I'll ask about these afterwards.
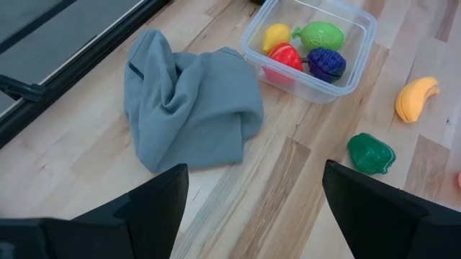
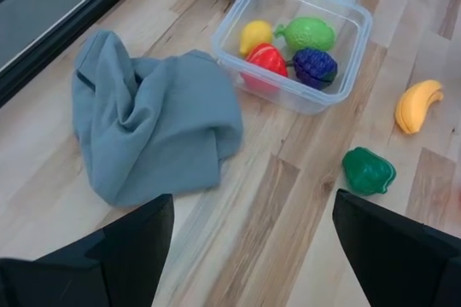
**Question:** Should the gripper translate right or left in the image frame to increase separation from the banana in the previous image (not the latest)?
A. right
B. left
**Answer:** B.

